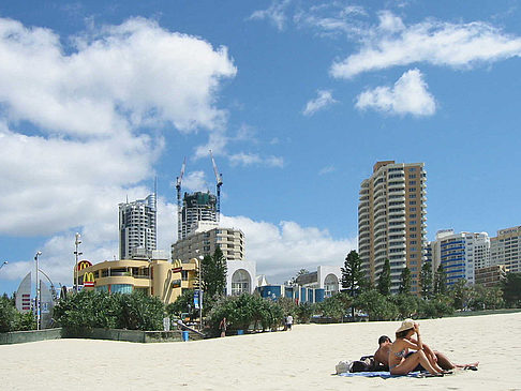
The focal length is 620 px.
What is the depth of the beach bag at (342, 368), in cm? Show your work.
Edge pixels: (335, 367), (351, 367)
True size: about 27.4 cm
Size in pixels = 351 - 335 = 16 px
Distance = focal length * true size / size in pixels = 620 * 27.4 / 16 = 1061.8 cm
